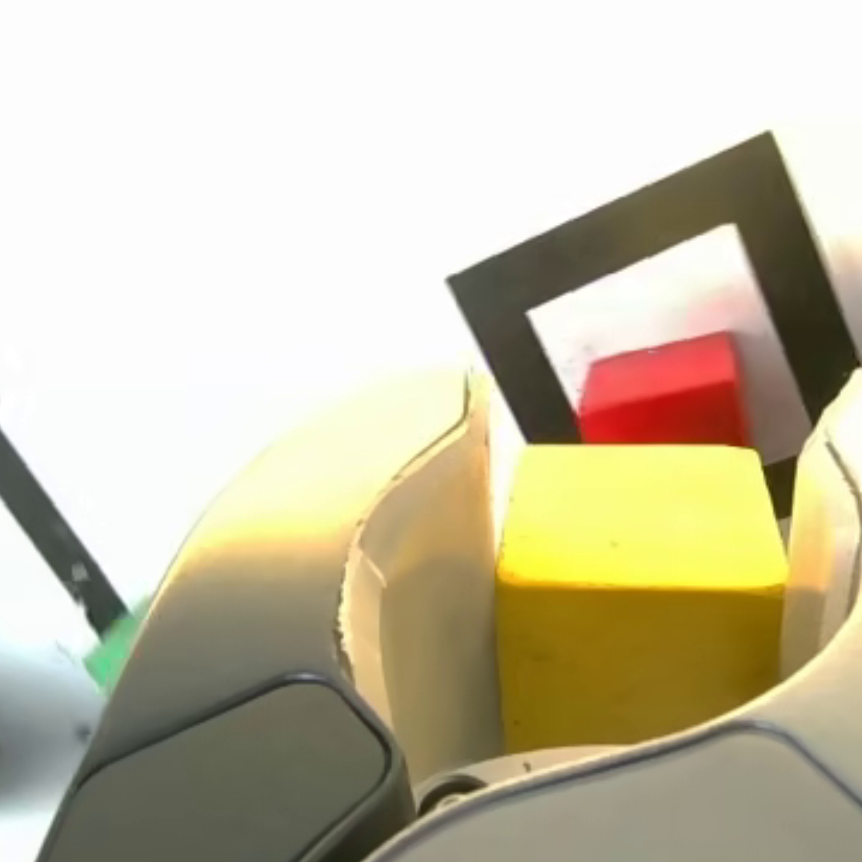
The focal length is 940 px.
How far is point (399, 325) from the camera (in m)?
0.281
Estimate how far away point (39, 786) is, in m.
0.405
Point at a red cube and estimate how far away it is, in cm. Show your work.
Pixel: (678, 394)
Edges: (584, 388), (743, 388)
Size in the image = 743 - 584 = 159 px
True size: about 4.2 cm
Depth = focal length * true size / size in the image = 940 * 4.2 / 159 = 24.8 cm
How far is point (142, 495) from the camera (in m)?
0.327
